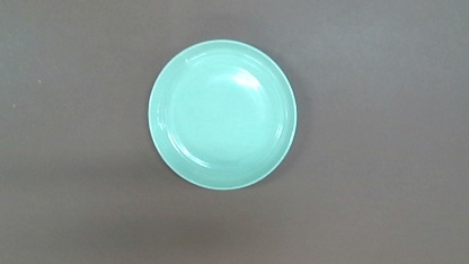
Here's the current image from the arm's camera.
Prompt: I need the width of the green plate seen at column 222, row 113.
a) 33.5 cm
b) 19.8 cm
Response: b

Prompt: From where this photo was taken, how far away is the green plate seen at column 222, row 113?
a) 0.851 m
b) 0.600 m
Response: b

